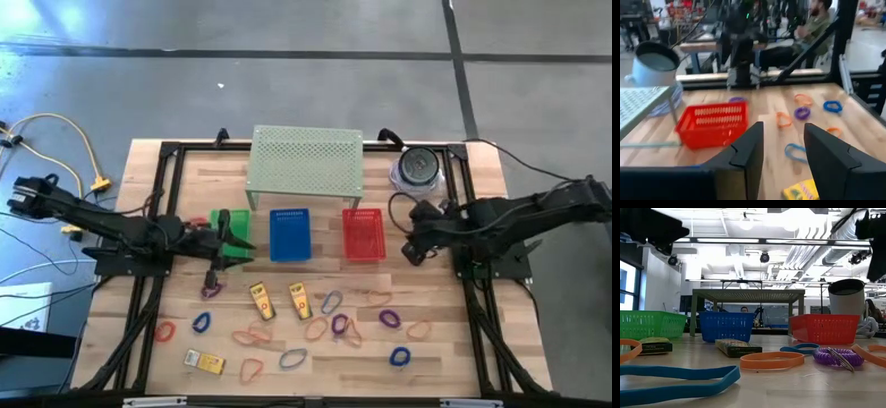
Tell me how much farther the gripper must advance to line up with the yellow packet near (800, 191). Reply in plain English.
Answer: I'd say 124 millimeters.
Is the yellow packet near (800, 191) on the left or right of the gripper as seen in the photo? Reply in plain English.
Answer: The answer is right.
